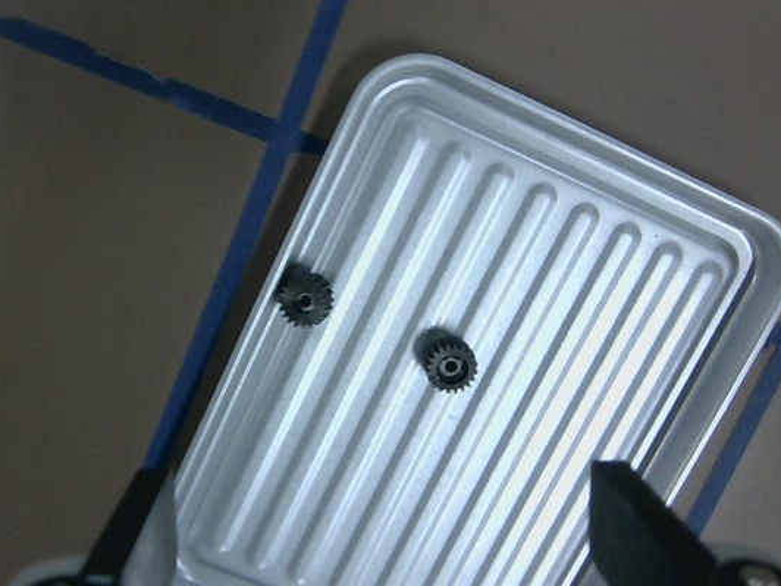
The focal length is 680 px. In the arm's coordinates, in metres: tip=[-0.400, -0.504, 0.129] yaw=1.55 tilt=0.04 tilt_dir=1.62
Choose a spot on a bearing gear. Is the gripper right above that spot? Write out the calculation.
Bearing gear: at (303, 295)
Going straight down, the gripper lands at: (345, 335)
Offset right in the picture ≈ -0.017 m
Offset up in the picture ≈ 0.020 m
Picture right, in the arm's axes = (cos(yaw), sin(yaw)) = (cos(1.55), sin(1.55)) = (0.021, 1.000)
Picture up, in the arm's axes = (-sin(yaw), cos(yaw)) = (-1.000, 0.021)
Move = offset right · picture right + offset up · picture up = -0.017 · (0.021, 1.000) + 0.020 · (-1.000, 0.021) = (-0.020, -0.017) m
New position = tip + move = (-0.400, -0.504) + (-0.020, -0.017) = (-0.420, -0.521) m
Length of the move = √((-0.020)² + (-0.017)²) = 0.026 m
Lined up (within 0.02 m)? 0.026 ≥ 0.02, so no
